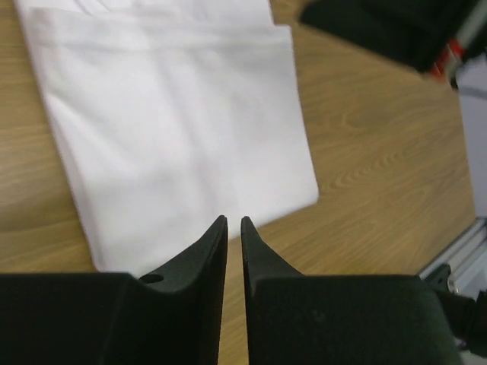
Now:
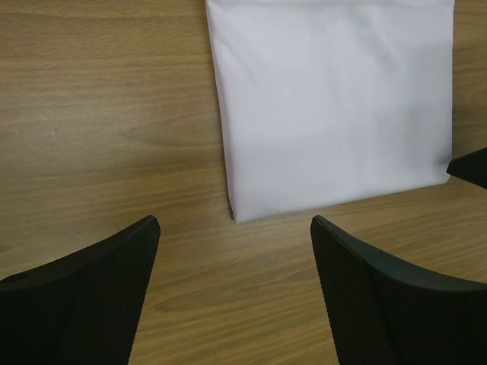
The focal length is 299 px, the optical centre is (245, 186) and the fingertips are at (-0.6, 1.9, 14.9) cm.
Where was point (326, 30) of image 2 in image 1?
[171, 75]
